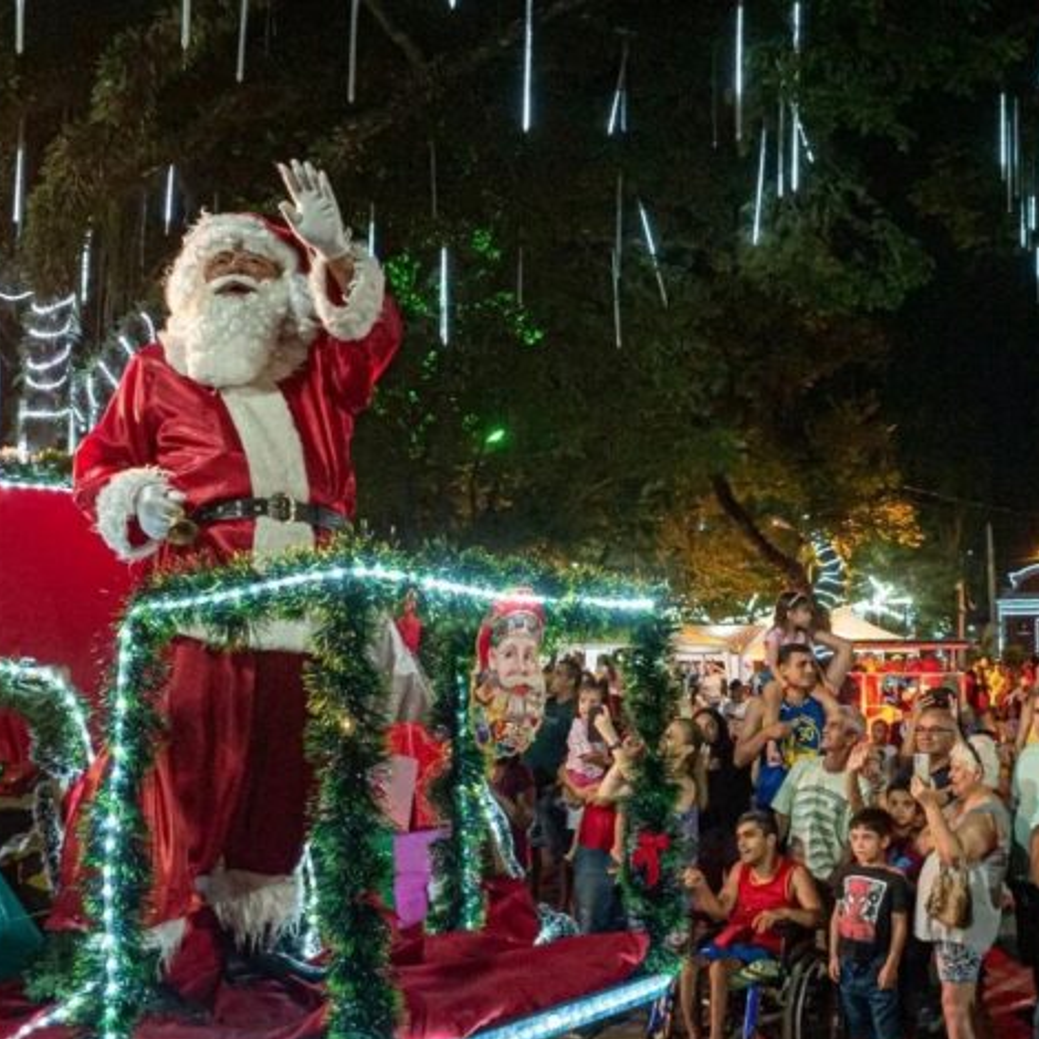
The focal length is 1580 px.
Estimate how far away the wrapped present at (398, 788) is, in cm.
544.7
